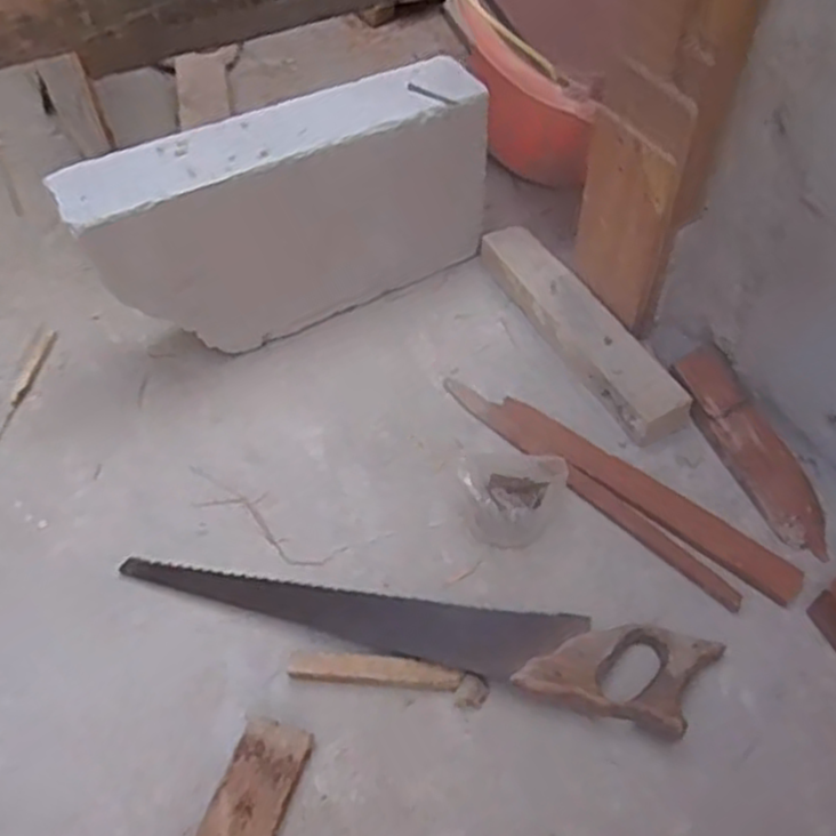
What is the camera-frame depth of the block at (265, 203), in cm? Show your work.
Edge pixels: (64, 223), (487, 96)
Actual span across the line of sight ≈ 40.9 cm
Span in the image = √((487 − 64)² + (223 − 96)²) = 442 px
Focal length ≈ 860 px
Distance = focal length × actual span ÷ span in the image = 860 × 40.9 ÷ 442 = 79.6 cm
